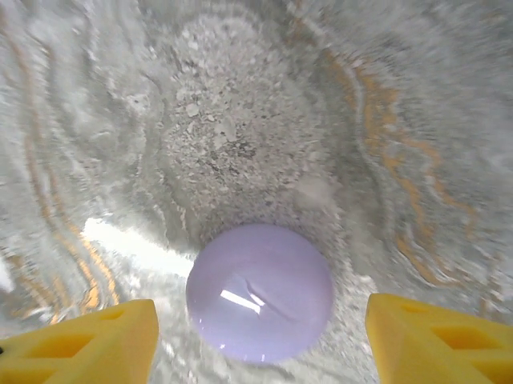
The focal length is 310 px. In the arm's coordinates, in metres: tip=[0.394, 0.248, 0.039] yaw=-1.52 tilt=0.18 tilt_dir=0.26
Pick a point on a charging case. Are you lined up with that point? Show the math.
Charging case: at (258, 292)
Where the gripper would land: (261, 305)
Offset right in the image: about -0.001 m
Offset up in the image: about 0.004 m
Image right, in the arm's axes = (cos(yaw), sin(yaw)) = (cos(-1.52), sin(-1.52)) = (0.051, -0.999)
Image up, in the arm's axes = (-sin(yaw), cos(yaw)) = (0.999, 0.051)
Move = offset right * image right + offset up * image up = -0.001 * (0.051, -0.999) + 0.004 * (0.999, 0.051) = (0.004, 0.001) m
Goal = tip + move = (0.394, 0.248) + (0.004, 0.001) = (0.398, 0.249) m
Length of the move = sqrt(0.004^2 + 0.001^2) = 0.004 m
Lined up (within 0.02 m)? 0.004 < 0.02, so yes
